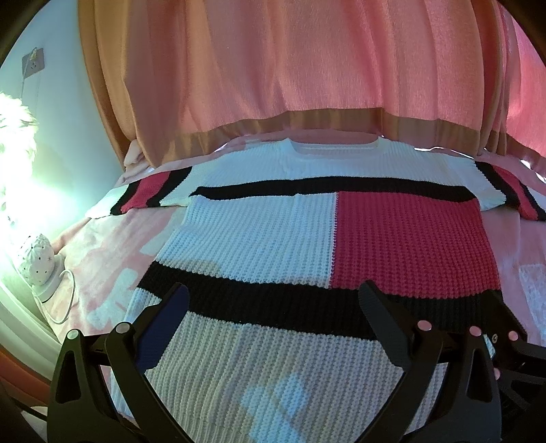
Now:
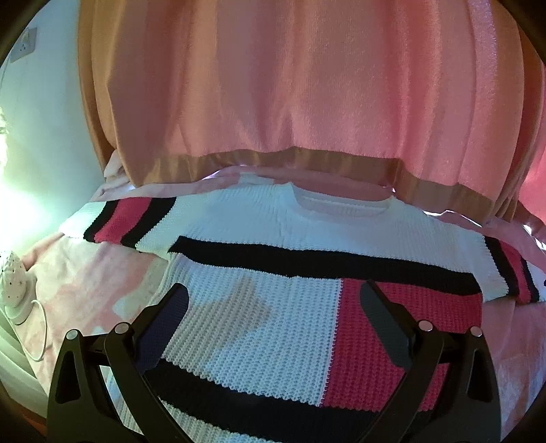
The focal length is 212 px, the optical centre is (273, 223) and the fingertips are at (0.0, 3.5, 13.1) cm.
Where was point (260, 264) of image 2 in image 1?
[267, 192]
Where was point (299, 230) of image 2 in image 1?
[299, 167]
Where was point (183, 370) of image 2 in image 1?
[201, 275]
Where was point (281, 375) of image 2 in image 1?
[289, 263]
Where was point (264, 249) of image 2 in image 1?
[270, 182]
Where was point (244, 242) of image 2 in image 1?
[252, 181]
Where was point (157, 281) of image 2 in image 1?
[180, 221]
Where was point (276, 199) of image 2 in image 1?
[278, 150]
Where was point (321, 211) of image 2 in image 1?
[317, 153]
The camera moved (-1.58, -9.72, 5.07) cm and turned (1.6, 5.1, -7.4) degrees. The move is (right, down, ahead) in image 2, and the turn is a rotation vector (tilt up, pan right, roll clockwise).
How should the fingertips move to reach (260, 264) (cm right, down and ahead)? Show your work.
Same point in image 1: (267, 192)
Lens distortion: small
With the camera's turn undone = (267, 192) rotated by (-1.6, -5.1, 7.4) degrees = (252, 196)
Disparity in y = 196 - 264 = -68 px
Pixels from centre = 196 - 223 = -27 px
Depth = (focal length · move down - pixels from centre · move ahead) / disparity = (212 · (-9.72) - (-27) · 5.07) / (-68) = (-2060.64 - (-136.89)) / (-68) = -1923.75 / (-68) = 28.3 cm
Right of the camera = (x - centre x) · depth / focal length = (260 - 273) · 28.3 / 212 = -1.7 cm
Down from the camera = (y - centre y) · depth / focal length = (264 - 223) · 28.3 / 212 = 5.5 cm
From the fingertips = (right, down, depth) - fingertips = (-1.7, 5.5, 28.3) - (0.0, 3.5, 13.1) = (-1.7, 2.0, 15.2) cm
Would closing now pinch that exact spot? no
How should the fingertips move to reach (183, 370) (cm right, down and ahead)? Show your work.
Same point in image 1: (201, 275)
Lens distortion: too large to triangulate
Depth by eye ≈ 16.1 cm
Right of the camera ≈ -9.1 cm
Down from the camera ≈ 14.9 cm
From the fingertips = (right, down, depth) - fingertips = (-9.1, 14.9, 16.1) - (0.0, 3.5, 13.1) = (-9.1, 11.4, 3.0) cm
Would closing now pinch that exact spot? no
